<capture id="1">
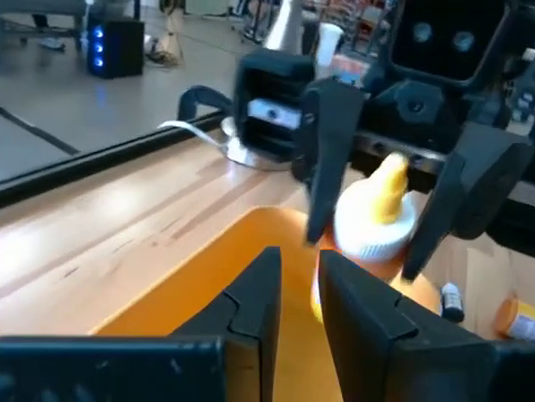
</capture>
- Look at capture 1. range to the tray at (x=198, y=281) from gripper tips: 0.12 m
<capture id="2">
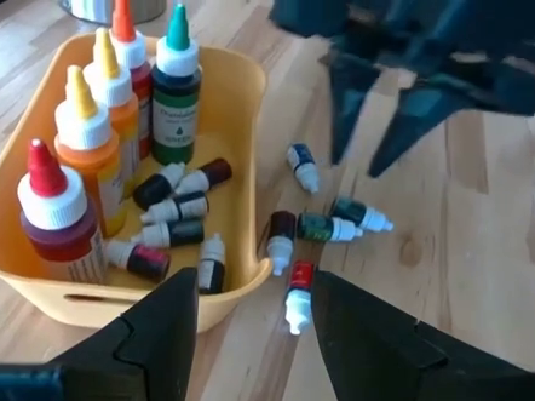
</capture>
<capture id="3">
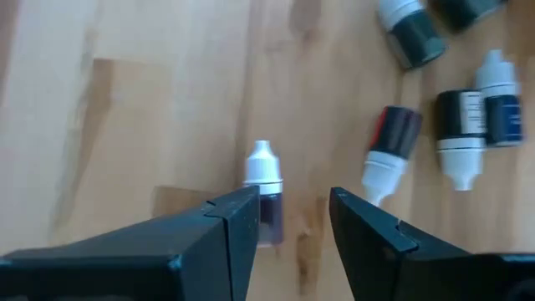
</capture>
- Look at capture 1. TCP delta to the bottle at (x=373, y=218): right: 0.03 m, up: 0.01 m and forward: 0.03 m
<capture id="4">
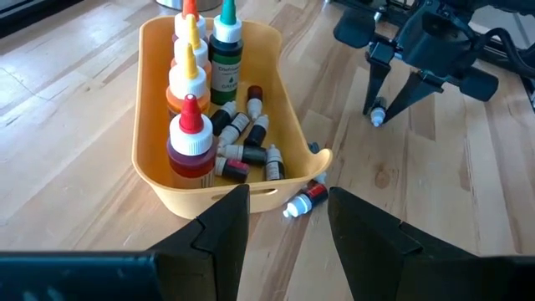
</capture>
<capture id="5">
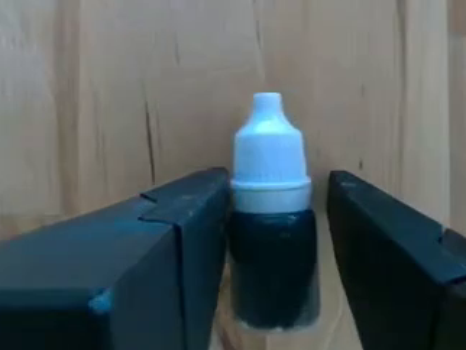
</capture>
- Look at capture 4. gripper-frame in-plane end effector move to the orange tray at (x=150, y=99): left: 0.11 m and up: 0.02 m
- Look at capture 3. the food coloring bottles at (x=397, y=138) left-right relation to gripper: right
